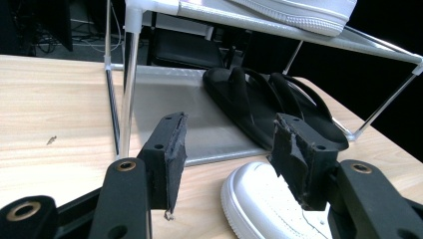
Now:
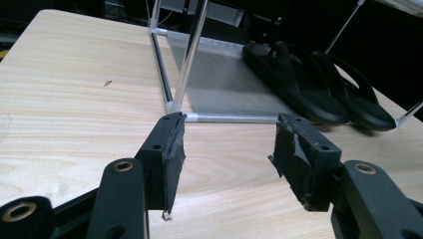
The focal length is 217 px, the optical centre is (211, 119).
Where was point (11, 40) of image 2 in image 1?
out of view
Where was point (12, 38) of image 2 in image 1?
out of view
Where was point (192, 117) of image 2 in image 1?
hidden
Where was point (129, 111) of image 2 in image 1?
[73, 171]
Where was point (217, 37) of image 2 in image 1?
[188, 52]
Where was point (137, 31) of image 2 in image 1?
[91, 69]
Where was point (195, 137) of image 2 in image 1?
hidden
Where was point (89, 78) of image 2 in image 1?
[30, 136]
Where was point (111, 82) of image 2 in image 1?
[55, 138]
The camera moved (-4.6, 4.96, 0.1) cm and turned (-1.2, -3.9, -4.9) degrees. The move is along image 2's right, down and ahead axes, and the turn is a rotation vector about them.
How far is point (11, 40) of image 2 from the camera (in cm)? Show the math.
Match in image 1: out of view, so can't triangulate
Depth ≈ 117.9 cm
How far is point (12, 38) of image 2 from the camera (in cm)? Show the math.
Match in image 1: out of view, so can't triangulate
Depth ≈ 119.7 cm
